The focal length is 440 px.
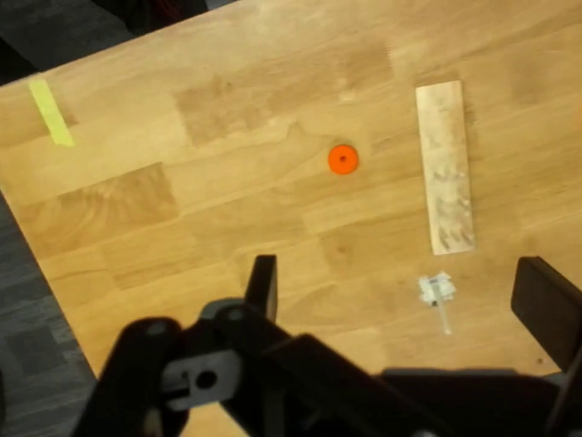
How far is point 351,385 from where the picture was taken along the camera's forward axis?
82mm

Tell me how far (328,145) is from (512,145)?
230mm

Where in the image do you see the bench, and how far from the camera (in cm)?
(225, 212), 60.5 cm

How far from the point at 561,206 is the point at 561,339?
51.0 cm

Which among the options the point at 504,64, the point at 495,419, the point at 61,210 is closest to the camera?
the point at 495,419

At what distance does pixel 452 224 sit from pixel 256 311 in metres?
0.505

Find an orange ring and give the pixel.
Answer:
(343, 159)

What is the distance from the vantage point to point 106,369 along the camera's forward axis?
0.096 meters

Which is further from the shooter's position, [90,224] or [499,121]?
[90,224]

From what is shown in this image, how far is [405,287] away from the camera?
1.998ft

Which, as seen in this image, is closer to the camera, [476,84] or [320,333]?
[476,84]

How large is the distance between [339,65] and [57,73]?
1.170 feet

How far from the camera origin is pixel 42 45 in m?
1.339

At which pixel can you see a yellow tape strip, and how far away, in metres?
(51, 114), 0.592 metres

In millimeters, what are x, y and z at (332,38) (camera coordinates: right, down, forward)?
(50, -216, 533)

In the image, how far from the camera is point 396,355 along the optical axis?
2.097 ft

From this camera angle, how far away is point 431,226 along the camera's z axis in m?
0.577

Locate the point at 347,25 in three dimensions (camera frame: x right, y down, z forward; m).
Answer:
(0.067, -0.230, 0.528)

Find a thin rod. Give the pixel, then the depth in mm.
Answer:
[444, 318], 612 mm

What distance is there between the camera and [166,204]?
610 millimetres

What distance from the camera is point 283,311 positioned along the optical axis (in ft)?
2.086

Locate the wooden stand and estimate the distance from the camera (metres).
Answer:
(444, 139), 0.540 metres
